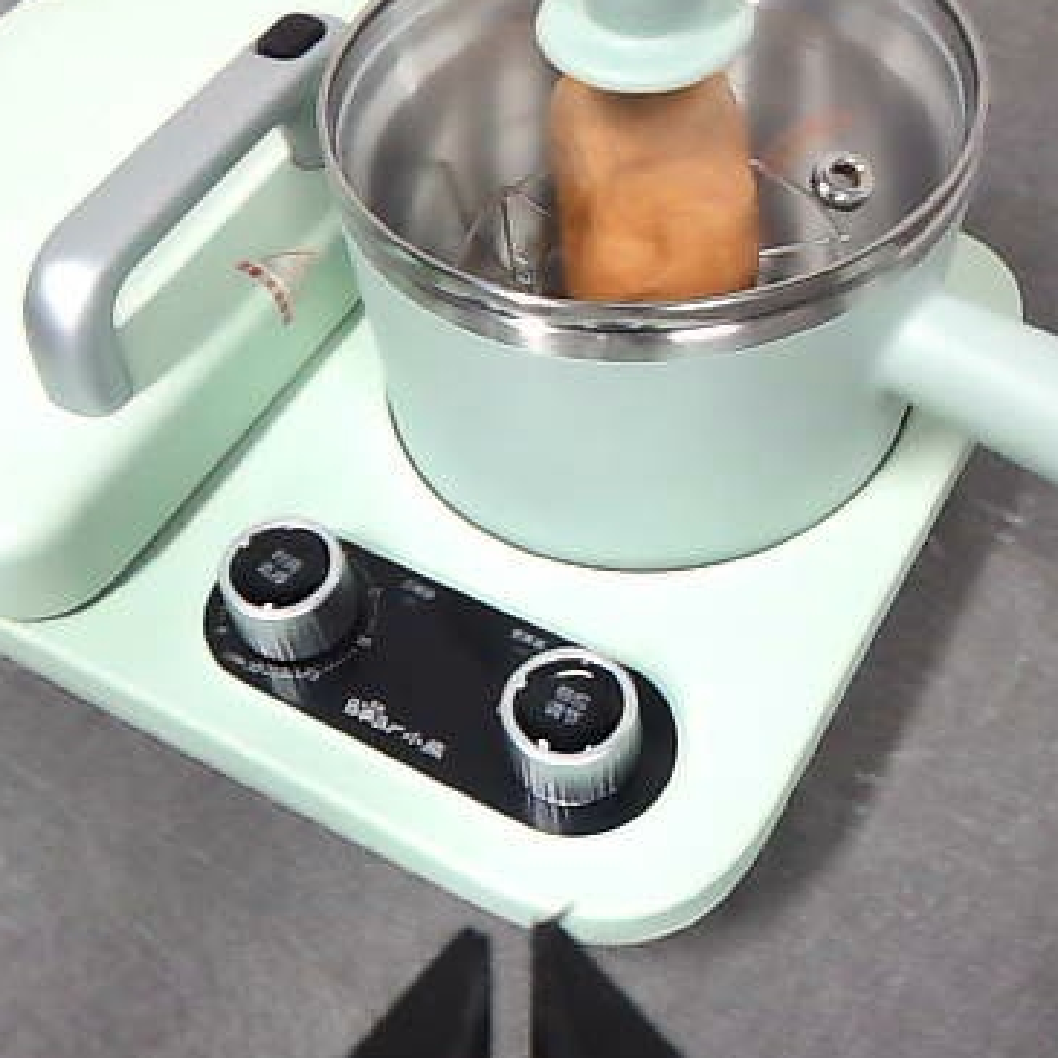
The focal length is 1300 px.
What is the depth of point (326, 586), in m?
0.335
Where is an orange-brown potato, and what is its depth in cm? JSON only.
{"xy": [650, 169], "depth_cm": 31.1}
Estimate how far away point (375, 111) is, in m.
0.325
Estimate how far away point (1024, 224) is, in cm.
48.8
